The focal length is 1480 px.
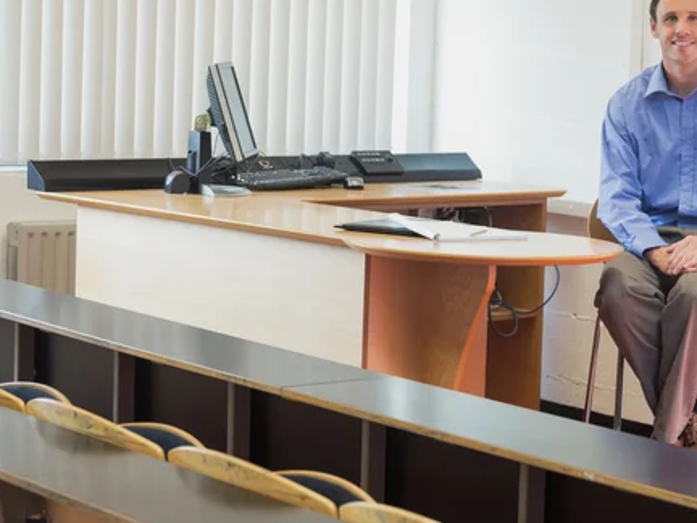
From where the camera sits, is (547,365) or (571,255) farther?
(547,365)

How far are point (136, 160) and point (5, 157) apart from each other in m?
0.61

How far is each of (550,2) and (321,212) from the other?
183 centimetres

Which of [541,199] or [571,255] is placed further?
[541,199]

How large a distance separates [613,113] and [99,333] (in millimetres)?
2147

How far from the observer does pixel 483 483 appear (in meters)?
2.46

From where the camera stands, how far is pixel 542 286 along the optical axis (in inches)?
205

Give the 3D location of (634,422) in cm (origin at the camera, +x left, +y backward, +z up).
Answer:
(-104, -535, -58)

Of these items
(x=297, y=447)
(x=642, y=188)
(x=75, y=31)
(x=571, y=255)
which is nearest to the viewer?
(x=297, y=447)

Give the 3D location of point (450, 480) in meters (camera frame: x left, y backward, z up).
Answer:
(-0.17, -2.51, -0.37)

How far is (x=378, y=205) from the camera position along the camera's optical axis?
4.71 meters

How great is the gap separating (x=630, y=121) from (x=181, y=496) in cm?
289

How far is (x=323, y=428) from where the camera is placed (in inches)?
109

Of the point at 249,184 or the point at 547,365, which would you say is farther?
the point at 547,365

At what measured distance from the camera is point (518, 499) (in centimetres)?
232

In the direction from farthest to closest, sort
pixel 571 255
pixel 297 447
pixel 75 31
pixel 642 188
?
pixel 75 31 > pixel 642 188 > pixel 571 255 > pixel 297 447

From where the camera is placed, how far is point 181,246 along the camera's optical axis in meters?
4.20

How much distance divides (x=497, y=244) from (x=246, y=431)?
42.1 inches

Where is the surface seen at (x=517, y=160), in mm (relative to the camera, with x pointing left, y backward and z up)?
(-661, -5787, 395)

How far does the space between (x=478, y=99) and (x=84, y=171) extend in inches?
75.6

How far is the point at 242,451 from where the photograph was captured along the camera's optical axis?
2.84 metres

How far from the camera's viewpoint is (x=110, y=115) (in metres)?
5.47

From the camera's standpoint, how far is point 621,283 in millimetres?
4184
